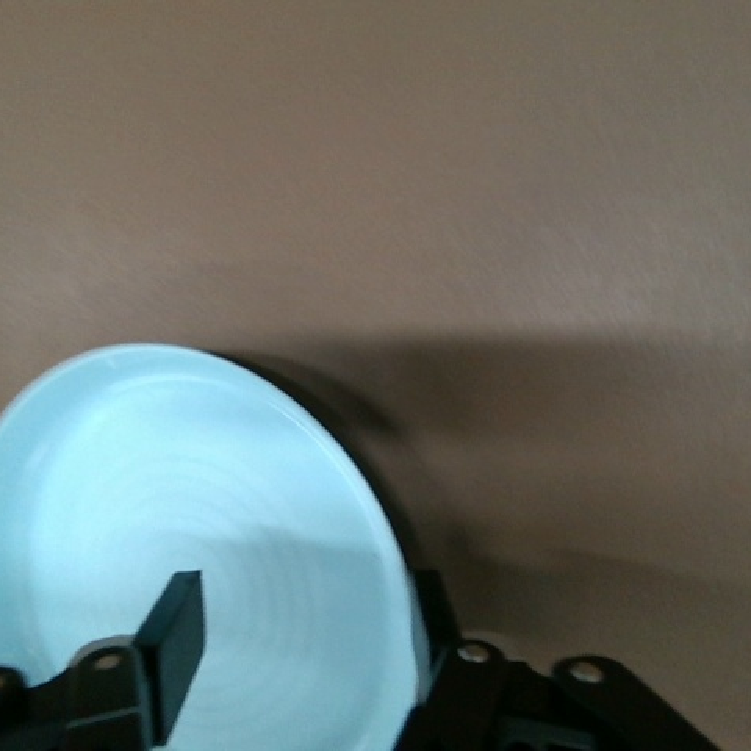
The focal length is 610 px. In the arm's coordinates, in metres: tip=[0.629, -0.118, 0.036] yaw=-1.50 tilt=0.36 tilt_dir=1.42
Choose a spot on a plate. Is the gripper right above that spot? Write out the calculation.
Plate: pixel (147, 462)
Going straight down, the gripper lands at: (349, 555)
Offset right in the image ≈ -0.080 m
Offset up in the image ≈ 0.027 m
Image right, in the arm's axes = (cos(yaw), sin(yaw)) = (cos(-1.50), sin(-1.50)) = (0.071, -0.997)
Image up, in the arm's axes = (-sin(yaw), cos(yaw)) = (0.997, 0.071)
Move = offset right * image right + offset up * image up = -0.080 * (0.071, -0.997) + 0.027 * (0.997, 0.071) = (0.021, 0.082) m
Target = tip + move = (0.629, -0.118) + (0.021, 0.082) = (0.650, -0.036) m
Distance to move = sqrt(0.021^2 + 0.082^2) = 0.085 m
Lined up (within 0.02 m)? 0.085 >= 0.02, so no
